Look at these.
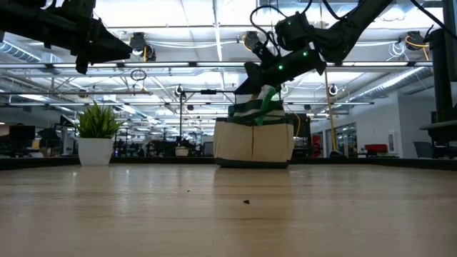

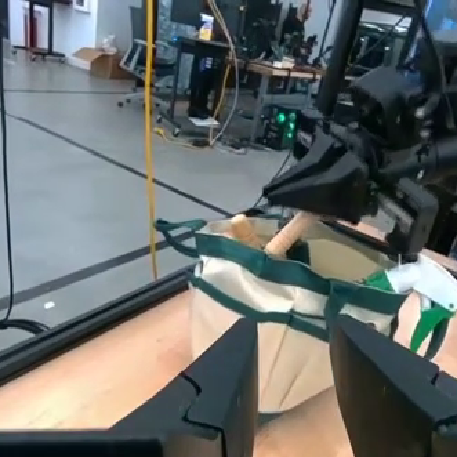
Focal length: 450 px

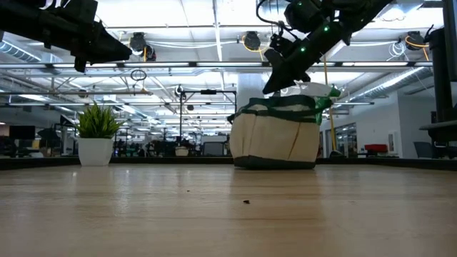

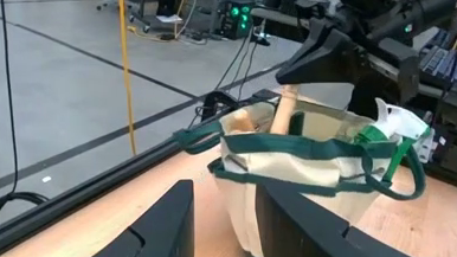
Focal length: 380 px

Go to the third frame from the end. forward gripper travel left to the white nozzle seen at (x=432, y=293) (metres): 0.231
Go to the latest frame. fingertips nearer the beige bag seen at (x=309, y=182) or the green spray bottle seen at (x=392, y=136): beige bag
